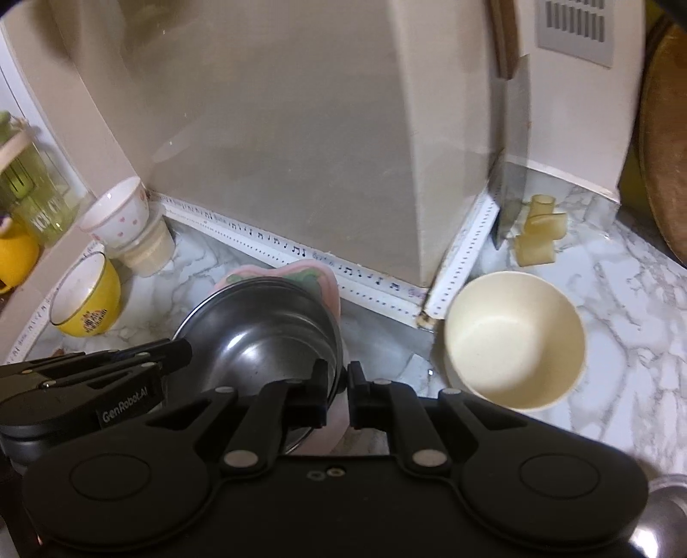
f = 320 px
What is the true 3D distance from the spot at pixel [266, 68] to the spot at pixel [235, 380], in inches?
My estimate is 7.2 in.
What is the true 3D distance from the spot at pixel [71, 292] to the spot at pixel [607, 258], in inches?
My estimate is 28.8 in.
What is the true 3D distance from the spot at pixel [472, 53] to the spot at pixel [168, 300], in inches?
My estimate is 16.3 in.
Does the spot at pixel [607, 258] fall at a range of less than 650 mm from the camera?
Yep.
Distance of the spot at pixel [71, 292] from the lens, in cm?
36.8 cm.
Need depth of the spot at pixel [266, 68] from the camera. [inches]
Depth: 5.3 in.
